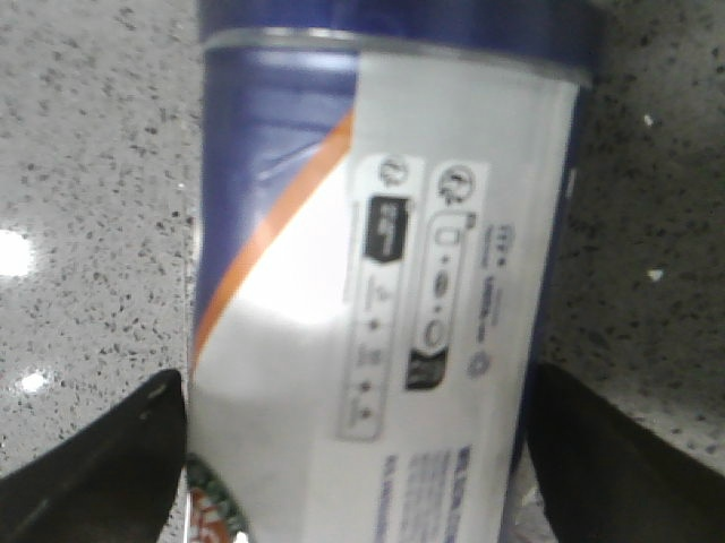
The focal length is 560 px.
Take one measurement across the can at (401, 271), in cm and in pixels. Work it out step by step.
Actual span ≈ 5.6 cm
Edges: (200, 266), (545, 275)
Span in the image = √((545 - 200)² + (275 - 266)²) = 345 px
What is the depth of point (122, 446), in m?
0.085
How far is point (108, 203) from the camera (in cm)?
17.8
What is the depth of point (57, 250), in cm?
18.6
